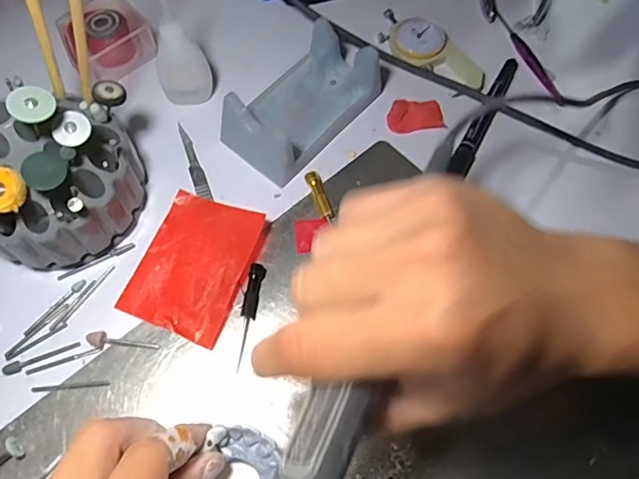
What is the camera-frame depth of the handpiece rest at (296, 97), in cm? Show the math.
Edges: (249, 165), (370, 49)
Physical size across the line of sight ≈ 11.3 cm
Size in the image = sqrt((370 - 249)^2 + (165 - 49)^2) = 168 px
Focal length ≈ 500 px
Depth = focal length * physical size / size in the image = 500 * 11.3 / 168 = 33.6 cm
